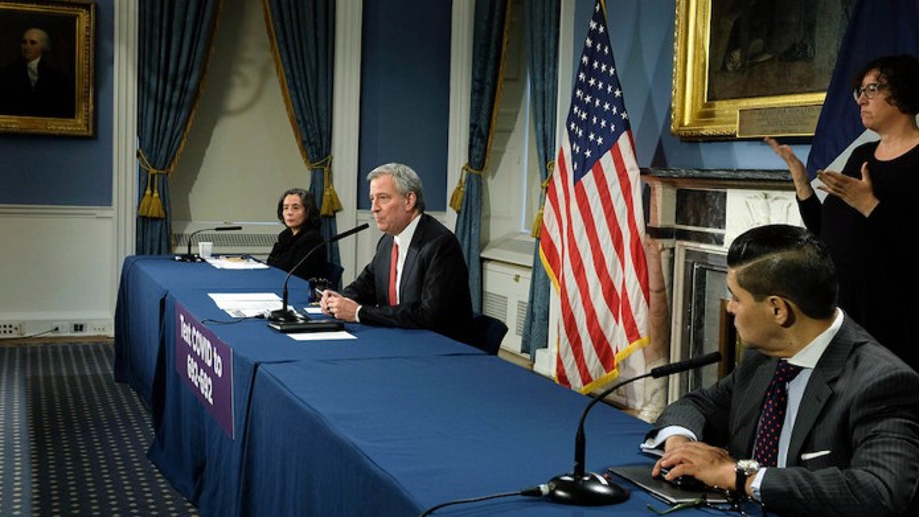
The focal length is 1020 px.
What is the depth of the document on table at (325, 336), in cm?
330.9
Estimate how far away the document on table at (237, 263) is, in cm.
569.9
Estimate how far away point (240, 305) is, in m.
4.012
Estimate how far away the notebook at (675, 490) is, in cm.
172.6
